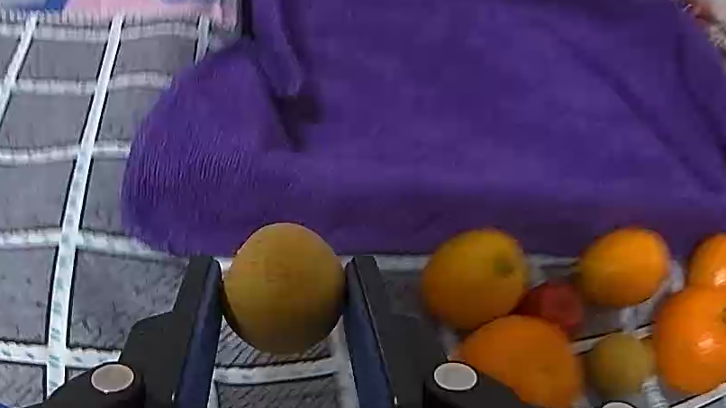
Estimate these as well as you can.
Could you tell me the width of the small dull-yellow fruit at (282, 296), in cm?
2.5cm
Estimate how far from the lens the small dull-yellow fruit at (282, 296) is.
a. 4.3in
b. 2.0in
a
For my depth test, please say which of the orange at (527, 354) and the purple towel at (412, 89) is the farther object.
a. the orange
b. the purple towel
b
